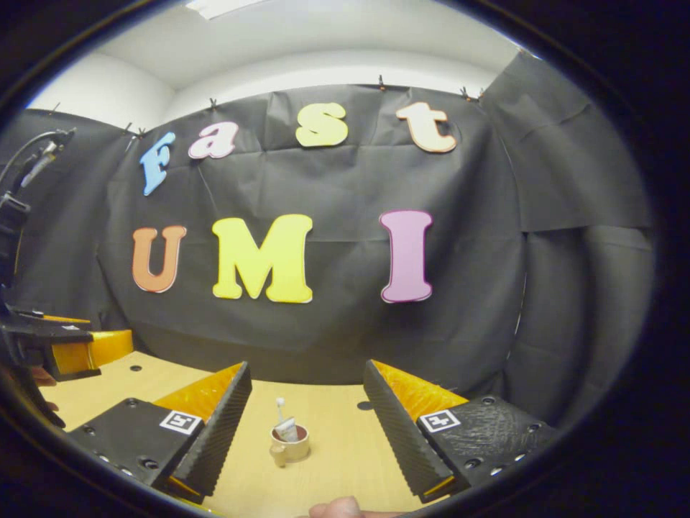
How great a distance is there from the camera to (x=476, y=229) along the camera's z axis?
68.9cm

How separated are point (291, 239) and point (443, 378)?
2.518 ft

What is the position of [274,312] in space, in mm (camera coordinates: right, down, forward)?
(-223, 195, 695)

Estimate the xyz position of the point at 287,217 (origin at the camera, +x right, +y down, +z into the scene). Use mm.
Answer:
(-185, -154, 722)

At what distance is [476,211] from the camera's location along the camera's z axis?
695 millimetres

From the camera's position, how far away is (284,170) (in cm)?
74.9

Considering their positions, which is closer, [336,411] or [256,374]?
[336,411]

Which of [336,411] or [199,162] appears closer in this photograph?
[336,411]

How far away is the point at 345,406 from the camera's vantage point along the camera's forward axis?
1.854 ft

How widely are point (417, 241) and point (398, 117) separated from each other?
1.954 ft

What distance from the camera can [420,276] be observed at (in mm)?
681

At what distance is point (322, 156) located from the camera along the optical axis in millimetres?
754

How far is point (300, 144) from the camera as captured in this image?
2.495 feet

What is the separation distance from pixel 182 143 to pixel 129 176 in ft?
1.24

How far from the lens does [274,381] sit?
2.205 feet

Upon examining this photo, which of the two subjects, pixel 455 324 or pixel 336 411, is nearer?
pixel 336 411

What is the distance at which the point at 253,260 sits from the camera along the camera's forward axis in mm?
710

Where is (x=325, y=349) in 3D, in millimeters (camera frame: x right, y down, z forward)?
(-54, 329, 691)

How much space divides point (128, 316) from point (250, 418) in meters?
0.77

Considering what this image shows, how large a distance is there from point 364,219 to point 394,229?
10.1cm

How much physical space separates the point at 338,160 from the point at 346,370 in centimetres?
82.4
